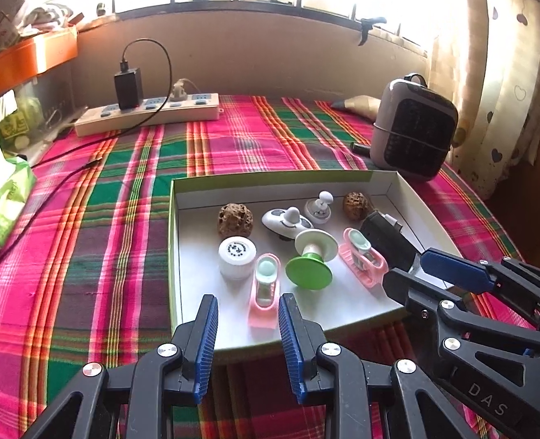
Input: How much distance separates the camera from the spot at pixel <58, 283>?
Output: The camera is 14.9 cm from the spot at pixel <58, 283>.
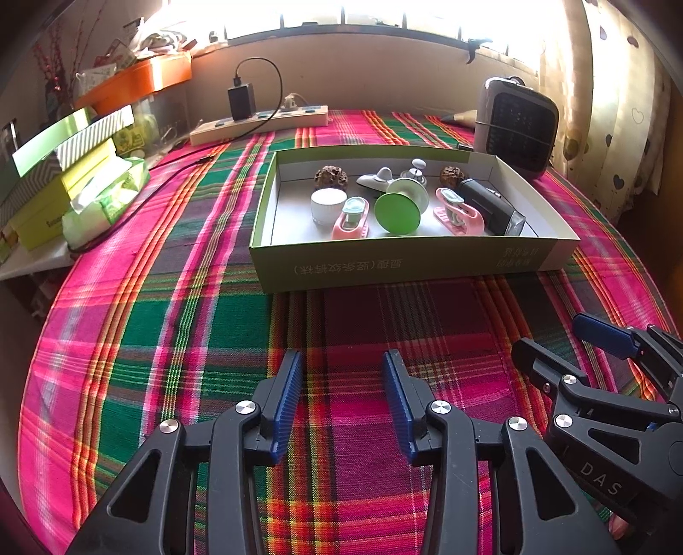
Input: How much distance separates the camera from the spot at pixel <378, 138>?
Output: The camera is 33.2 cm from the spot at pixel <378, 138>.
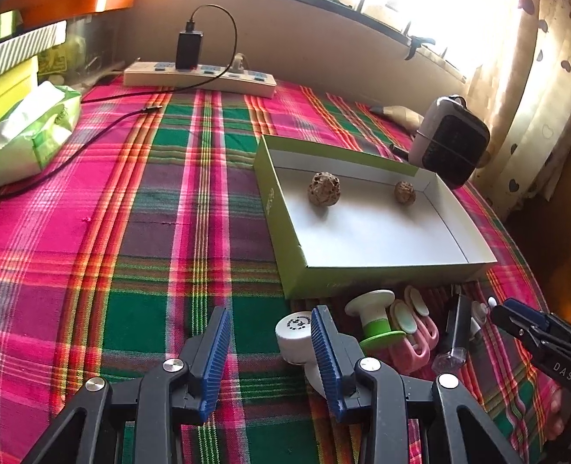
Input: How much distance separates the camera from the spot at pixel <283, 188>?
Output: The camera is 23.9 cm from the spot at pixel <283, 188>.
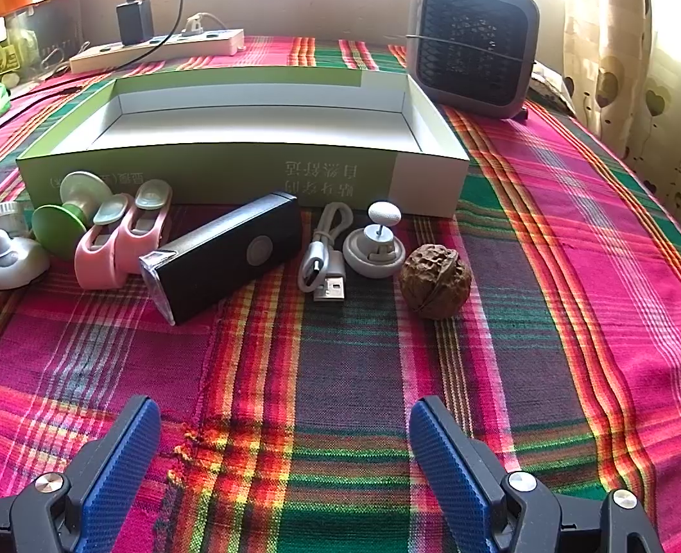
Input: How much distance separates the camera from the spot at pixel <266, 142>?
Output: The camera is 16.8 cm from the spot at pixel <266, 142>.
